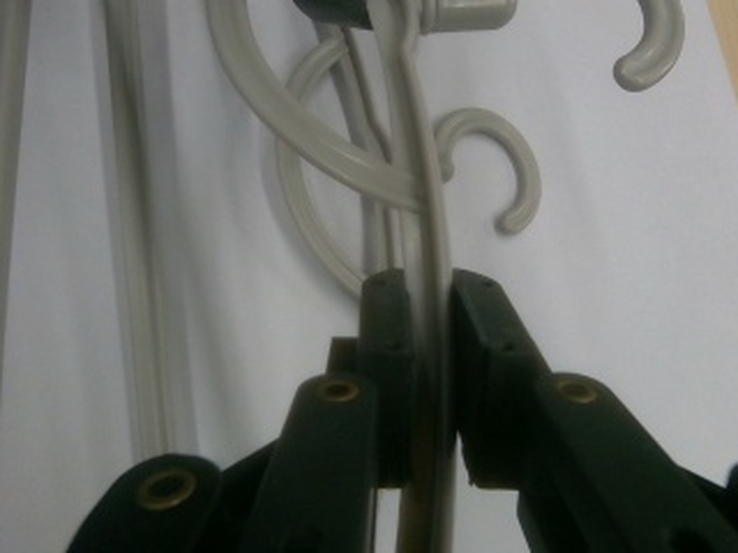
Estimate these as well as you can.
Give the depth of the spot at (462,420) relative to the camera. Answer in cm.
Estimated at 8.5 cm.
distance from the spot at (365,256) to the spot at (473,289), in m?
That's roughly 0.120 m.
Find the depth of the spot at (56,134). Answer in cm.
That's 17.7 cm.
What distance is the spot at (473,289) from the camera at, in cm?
9.3 cm or so.
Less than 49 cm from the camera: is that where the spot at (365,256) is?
Yes.
